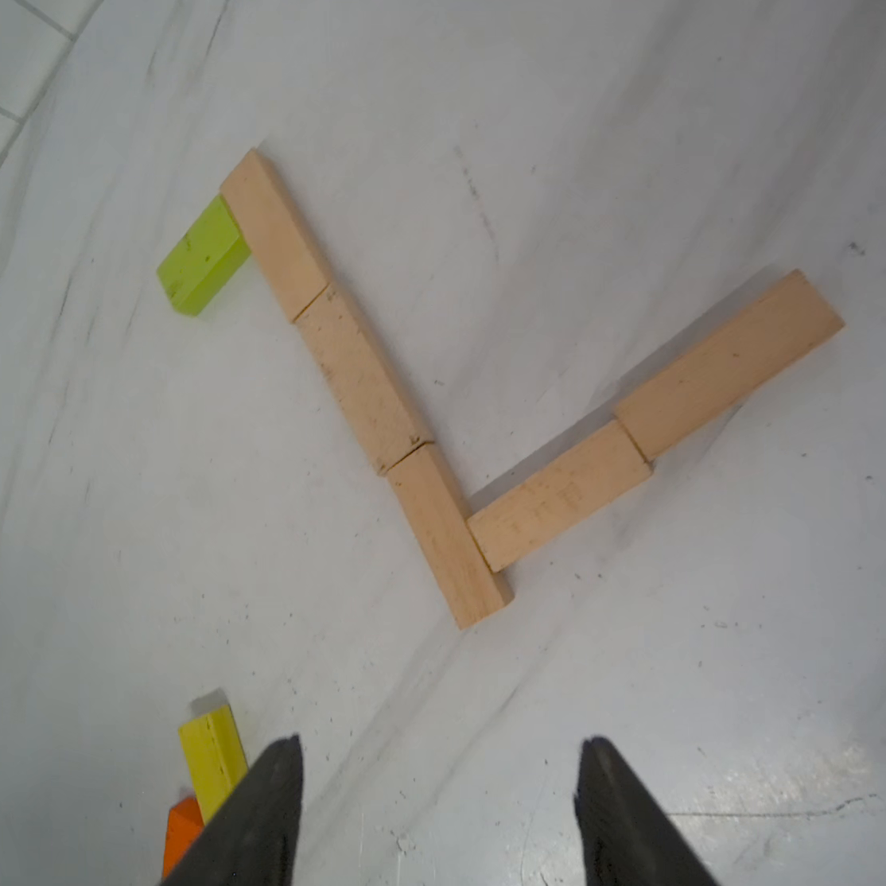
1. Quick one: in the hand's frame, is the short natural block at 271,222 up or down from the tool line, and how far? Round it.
In the gripper frame, the vertical correction needed to align with the short natural block at 271,222 is 0.07m up.
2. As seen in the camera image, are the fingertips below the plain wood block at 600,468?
Yes.
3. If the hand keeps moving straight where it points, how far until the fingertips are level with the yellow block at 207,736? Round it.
Ignoring sideways offset, the yellow block at 207,736 is ahead of the fingertips along the gripper's axis by 0.14m.
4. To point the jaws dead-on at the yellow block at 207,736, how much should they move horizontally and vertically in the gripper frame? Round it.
The in-plane displacement from the gripper axis to the yellow block at 207,736 amounts to 0.13m left and 0.17m down.
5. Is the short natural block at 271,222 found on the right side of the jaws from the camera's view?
No.
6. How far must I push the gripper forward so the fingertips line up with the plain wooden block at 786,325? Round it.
The plain wooden block at 786,325 lies ahead of the gripper tips, along the gripper axis, by 0.12m.
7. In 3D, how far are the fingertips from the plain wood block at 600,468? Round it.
The straight-line distance between the gripper tips and the plain wood block at 600,468 is 0.14m.
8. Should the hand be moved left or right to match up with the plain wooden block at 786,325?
The plain wooden block at 786,325 is positioned to the gripper's right.
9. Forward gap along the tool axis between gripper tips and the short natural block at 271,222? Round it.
The remaining forward travel before the fingers are even with the short natural block at 271,222 is 0.24m.
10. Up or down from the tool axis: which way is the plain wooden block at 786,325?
For pointing at the plain wooden block at 786,325, the required vertical shift in the gripper's frame is up.
